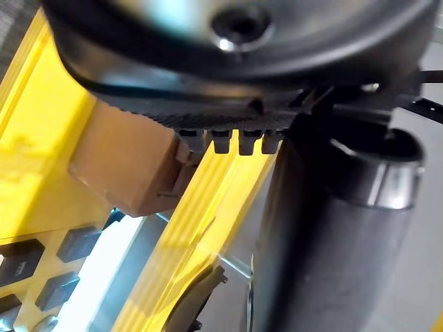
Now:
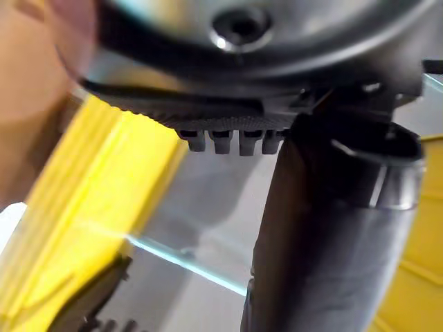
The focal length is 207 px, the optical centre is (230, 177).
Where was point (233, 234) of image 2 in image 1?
hidden
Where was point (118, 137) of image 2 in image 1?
[238, 175]
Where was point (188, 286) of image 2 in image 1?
hidden
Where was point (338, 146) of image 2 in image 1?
on the gripper
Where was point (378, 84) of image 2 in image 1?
on the gripper
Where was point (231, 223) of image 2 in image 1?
hidden
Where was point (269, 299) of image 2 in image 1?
on the gripper
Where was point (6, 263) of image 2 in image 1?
[156, 266]
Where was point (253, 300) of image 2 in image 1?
on the gripper
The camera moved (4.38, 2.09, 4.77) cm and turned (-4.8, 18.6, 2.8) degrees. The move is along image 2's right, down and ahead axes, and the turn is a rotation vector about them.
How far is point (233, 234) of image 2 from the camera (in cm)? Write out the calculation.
Match in image 1: hidden, so can't triangulate
Depth ≈ 71.1 cm
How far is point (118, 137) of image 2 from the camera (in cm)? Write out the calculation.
Match in image 1: (238, 175)
Lens distortion: small
Without the rotation = (238, 175) rotated by (4.8, -18.6, -2.8) degrees = (168, 158)
Disparity in x = 168 − 118 = 50 px
Pixels from centre = 168 − 230 = -62 px
Depth = (focal length × move right − pixels from centre × move ahead) ÷ disparity = (207 × 4.38 − (-62) × 4.77) ÷ 50 = (906.66 − (-295.74)) ÷ 50 = 1202.4 ÷ 50 = 24.0 cm
